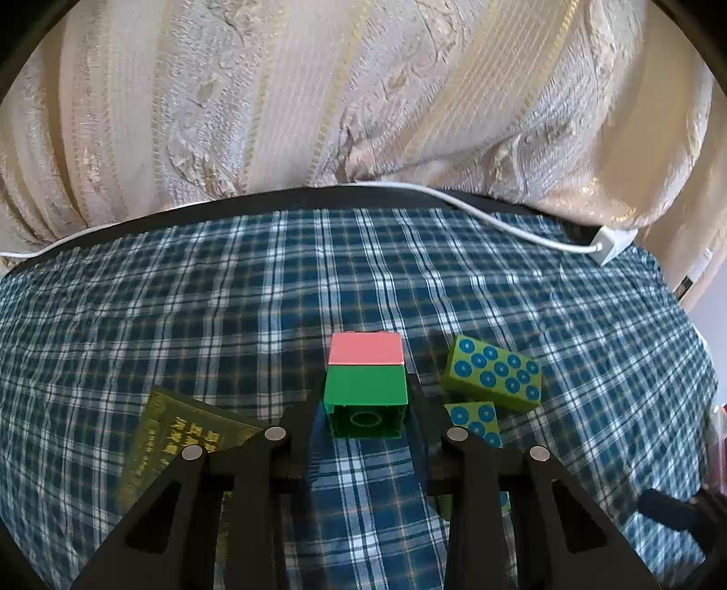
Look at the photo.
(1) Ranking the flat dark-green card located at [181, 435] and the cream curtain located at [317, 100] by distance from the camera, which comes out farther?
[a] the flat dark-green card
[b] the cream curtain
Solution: b
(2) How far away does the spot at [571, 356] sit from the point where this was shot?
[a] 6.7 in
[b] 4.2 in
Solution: a
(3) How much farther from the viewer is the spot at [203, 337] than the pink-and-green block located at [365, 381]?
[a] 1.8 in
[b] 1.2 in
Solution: a
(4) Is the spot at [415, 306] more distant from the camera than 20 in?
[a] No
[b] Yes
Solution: a
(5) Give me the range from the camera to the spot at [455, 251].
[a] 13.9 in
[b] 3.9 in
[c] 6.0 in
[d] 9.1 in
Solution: d
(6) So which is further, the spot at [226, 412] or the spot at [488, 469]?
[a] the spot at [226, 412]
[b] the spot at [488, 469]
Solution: a
